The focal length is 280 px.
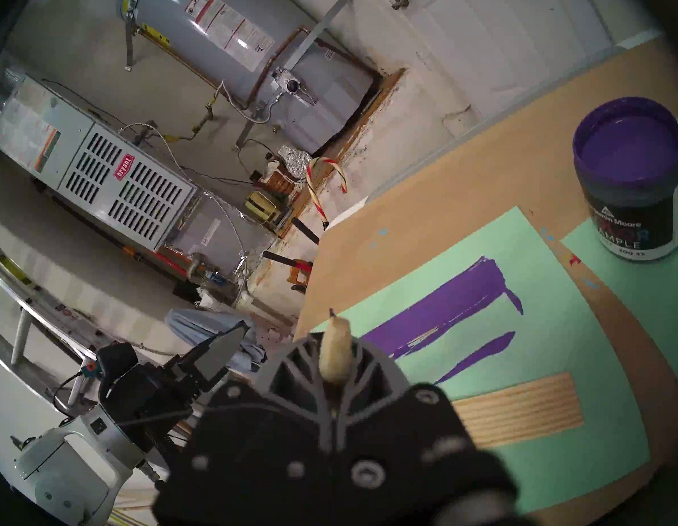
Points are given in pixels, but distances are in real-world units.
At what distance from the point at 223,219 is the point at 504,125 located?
1339 millimetres

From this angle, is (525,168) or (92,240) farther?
(92,240)

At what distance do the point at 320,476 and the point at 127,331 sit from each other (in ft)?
5.04

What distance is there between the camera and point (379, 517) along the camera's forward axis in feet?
0.14

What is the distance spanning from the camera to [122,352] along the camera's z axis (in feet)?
0.85

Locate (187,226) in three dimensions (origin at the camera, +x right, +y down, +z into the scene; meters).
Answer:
(-0.763, -0.186, 1.320)

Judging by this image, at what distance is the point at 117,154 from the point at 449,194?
4.261 feet

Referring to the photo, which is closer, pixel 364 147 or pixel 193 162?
pixel 364 147

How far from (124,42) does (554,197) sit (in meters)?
2.33

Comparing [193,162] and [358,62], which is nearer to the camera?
[358,62]

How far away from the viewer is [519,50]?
3.029 ft

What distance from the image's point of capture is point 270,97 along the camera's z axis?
1343mm

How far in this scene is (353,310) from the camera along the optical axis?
12.97 inches

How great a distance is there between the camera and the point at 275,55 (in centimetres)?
117.6

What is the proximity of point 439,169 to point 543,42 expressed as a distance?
104.8 centimetres

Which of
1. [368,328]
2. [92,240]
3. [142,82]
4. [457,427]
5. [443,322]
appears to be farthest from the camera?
[142,82]

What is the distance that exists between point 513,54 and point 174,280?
2.08 metres

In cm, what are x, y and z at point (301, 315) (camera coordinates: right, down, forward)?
(-5.8, 8.0, 41.8)

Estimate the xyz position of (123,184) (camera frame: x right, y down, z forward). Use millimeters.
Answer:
(-907, -330, 1028)

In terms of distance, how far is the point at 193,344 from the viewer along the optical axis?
1.02 meters

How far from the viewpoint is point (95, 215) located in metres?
1.01

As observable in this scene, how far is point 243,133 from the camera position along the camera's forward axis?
1.68m

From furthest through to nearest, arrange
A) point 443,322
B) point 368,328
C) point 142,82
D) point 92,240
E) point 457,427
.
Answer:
point 142,82 → point 92,240 → point 368,328 → point 443,322 → point 457,427
